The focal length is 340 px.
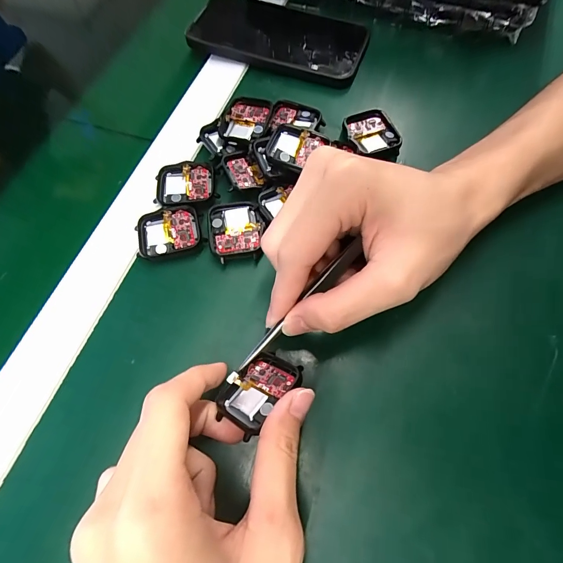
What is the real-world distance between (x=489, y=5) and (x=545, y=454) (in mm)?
347

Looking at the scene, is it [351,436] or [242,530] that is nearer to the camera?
[242,530]

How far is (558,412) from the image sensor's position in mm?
195

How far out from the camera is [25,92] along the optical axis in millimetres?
1057

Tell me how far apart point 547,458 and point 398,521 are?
88 mm

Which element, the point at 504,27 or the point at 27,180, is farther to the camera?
the point at 27,180

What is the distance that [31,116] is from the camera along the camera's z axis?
107.6 cm

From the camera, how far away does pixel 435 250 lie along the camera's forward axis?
173 mm

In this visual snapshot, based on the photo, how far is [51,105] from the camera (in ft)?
3.652

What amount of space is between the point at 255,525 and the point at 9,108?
1347mm

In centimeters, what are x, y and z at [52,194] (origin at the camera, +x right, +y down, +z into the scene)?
(-77.5, -29.4, 115.7)

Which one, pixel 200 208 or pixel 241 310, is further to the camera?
pixel 200 208

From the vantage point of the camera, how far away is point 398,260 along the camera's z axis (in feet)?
0.554

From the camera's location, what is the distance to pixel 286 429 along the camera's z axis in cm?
16.4

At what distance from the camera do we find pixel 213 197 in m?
0.256

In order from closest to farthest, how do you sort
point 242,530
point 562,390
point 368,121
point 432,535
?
point 242,530 → point 432,535 → point 562,390 → point 368,121

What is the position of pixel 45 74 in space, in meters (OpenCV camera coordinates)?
(-0.787, -0.691, 1.143)

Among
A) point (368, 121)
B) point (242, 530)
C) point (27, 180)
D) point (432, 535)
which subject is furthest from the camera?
point (27, 180)

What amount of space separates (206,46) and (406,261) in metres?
0.287

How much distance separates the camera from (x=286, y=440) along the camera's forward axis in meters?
0.161

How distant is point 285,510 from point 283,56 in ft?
1.493

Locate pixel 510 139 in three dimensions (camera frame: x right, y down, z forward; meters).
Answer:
(0.141, -0.087, 0.211)

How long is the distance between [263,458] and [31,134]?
132.0 cm
